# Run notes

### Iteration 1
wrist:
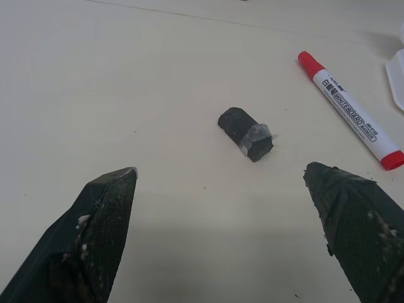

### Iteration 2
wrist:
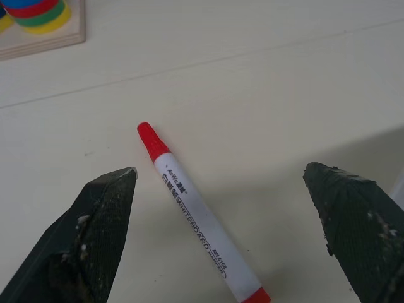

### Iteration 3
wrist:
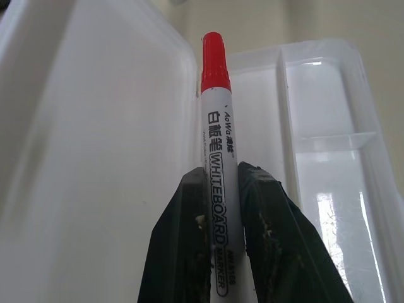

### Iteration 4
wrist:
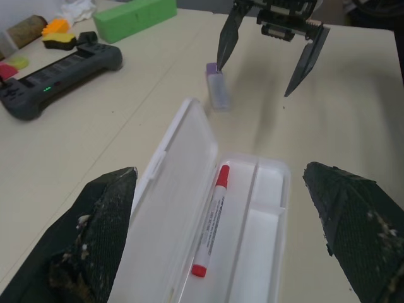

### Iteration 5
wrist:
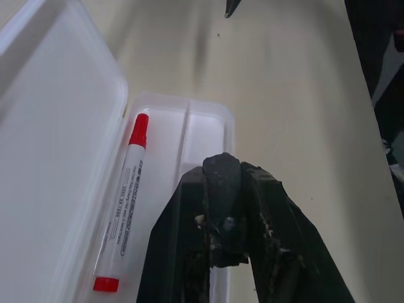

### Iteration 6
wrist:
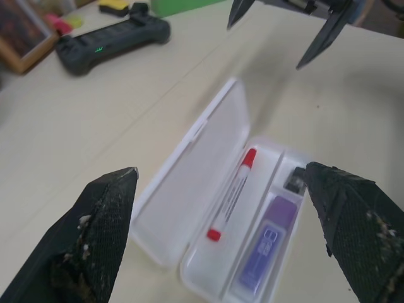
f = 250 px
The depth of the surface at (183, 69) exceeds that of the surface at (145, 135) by 8.9 centimeters.
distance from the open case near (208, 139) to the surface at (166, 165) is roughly 6.3 centimeters
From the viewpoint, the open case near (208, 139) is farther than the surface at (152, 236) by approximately 4.4 centimeters.
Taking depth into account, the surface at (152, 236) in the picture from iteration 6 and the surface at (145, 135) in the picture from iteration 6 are 17.4 centimeters apart.
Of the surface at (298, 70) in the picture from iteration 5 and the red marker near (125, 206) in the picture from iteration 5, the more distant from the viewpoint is the surface at (298, 70) in the picture from iteration 5.
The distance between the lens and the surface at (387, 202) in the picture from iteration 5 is 19.8 centimeters.
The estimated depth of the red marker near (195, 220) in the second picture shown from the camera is 13.7 centimeters.
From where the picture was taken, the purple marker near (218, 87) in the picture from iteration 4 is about 40.0 centimeters away.
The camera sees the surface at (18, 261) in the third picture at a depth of 6.3 centimeters.
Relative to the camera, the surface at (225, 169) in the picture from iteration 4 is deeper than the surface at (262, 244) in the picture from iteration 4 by 5.1 centimeters.
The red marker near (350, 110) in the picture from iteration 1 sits 19.0 centimeters from the camera.
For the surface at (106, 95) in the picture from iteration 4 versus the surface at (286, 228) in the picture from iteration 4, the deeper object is the surface at (106, 95) in the picture from iteration 4.
